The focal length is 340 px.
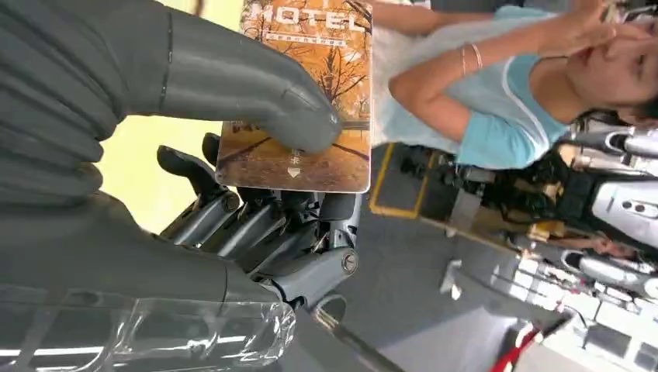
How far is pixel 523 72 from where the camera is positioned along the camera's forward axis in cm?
68.2

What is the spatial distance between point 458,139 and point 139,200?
2.037 ft

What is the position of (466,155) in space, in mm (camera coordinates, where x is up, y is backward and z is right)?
(73, -736, 301)

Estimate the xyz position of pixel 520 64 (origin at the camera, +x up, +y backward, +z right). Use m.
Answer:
(0.255, -0.683, 0.391)

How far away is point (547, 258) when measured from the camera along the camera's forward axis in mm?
1519

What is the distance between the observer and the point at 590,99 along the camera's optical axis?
0.610m

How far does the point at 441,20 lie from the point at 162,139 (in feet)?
2.348

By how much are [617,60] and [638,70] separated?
3.4 cm

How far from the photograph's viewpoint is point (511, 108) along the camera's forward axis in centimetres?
69.5

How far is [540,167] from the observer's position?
149.4 cm

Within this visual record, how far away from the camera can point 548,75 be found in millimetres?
648

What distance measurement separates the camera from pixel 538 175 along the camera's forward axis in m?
1.497

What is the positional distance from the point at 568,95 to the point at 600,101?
0.053 m

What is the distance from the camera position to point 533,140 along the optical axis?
2.266ft

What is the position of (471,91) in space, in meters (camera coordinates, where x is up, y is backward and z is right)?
(0.214, -0.731, 0.310)

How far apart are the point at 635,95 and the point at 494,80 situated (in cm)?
23.1

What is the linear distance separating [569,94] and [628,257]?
1.117 metres

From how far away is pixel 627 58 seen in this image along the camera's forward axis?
1.744ft
